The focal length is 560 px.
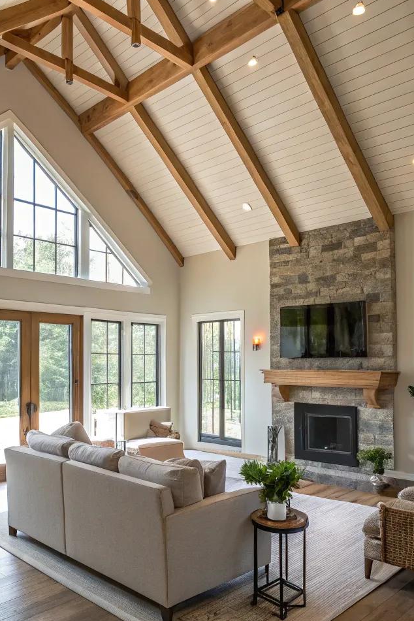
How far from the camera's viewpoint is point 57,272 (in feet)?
26.1

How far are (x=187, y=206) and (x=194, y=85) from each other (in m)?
2.21

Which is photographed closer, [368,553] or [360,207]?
[368,553]

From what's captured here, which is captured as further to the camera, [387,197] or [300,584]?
[387,197]

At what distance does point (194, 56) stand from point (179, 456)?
4920 mm

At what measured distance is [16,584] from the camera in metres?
3.87

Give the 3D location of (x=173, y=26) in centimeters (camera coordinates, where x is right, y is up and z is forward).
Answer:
(-39, 322, 625)

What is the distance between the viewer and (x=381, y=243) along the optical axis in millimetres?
7236

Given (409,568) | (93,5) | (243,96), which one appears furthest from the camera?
(243,96)

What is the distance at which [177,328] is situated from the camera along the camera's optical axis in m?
9.81

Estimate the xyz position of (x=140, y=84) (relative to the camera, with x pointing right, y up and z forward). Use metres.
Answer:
(-0.88, 2.96, 7.22)

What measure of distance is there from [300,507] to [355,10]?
4943 mm

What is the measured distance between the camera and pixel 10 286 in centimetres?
726

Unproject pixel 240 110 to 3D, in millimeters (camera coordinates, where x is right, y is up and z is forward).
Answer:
(411, 2487, 6914)

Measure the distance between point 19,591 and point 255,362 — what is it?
5441 millimetres

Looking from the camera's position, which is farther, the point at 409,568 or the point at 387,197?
the point at 387,197

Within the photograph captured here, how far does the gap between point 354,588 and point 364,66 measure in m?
4.89

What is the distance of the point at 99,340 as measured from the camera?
8531 mm

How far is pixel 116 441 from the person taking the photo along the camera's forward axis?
24.6 ft

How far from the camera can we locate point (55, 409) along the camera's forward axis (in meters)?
7.79

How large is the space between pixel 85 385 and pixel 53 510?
156 inches

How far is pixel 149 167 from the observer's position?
27.9 feet

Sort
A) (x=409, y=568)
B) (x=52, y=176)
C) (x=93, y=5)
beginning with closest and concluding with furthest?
(x=409, y=568) < (x=93, y=5) < (x=52, y=176)
